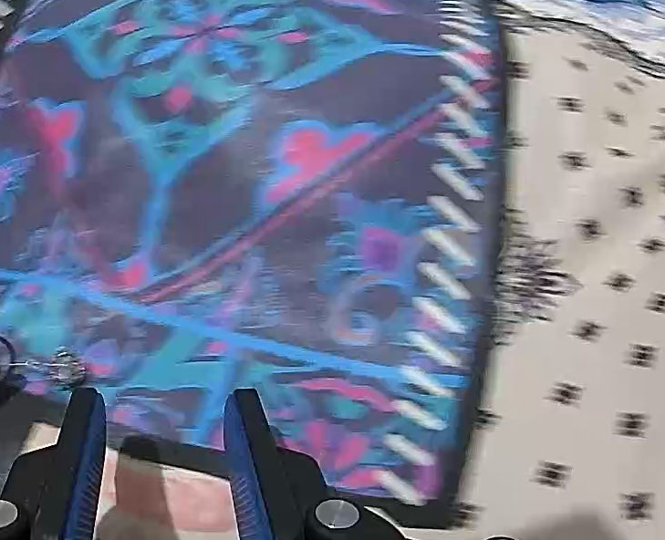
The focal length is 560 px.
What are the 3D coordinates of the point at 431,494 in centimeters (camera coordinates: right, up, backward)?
(2.7, -5.3, -12.8)

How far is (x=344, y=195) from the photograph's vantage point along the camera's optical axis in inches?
6.59

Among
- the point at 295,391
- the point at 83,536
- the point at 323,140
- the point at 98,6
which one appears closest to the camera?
the point at 83,536

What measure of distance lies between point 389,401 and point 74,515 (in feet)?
0.299

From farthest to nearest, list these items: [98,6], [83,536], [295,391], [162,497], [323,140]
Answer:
[98,6] → [323,140] → [295,391] → [162,497] → [83,536]

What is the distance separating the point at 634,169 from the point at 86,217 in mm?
177

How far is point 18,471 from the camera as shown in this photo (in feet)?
0.262

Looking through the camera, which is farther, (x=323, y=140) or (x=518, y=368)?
(x=323, y=140)

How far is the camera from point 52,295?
6.14 inches

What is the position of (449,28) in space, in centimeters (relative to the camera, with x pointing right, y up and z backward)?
(4.6, 8.3, -18.5)

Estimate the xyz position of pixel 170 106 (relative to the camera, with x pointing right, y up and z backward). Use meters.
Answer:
(-0.052, 0.054, -0.175)

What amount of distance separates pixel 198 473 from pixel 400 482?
0.050 meters

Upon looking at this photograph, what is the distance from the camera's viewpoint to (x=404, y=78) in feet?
0.575

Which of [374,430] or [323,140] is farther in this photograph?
[323,140]

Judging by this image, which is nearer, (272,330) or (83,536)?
(83,536)

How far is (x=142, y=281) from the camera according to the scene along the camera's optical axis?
161mm

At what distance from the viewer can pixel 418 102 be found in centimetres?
17.3

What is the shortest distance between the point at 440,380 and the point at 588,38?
15.5 cm

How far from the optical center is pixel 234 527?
124mm

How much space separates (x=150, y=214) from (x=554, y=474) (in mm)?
137

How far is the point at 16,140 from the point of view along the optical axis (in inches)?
7.13

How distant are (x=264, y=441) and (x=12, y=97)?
0.574ft

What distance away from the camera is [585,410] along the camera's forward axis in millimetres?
127
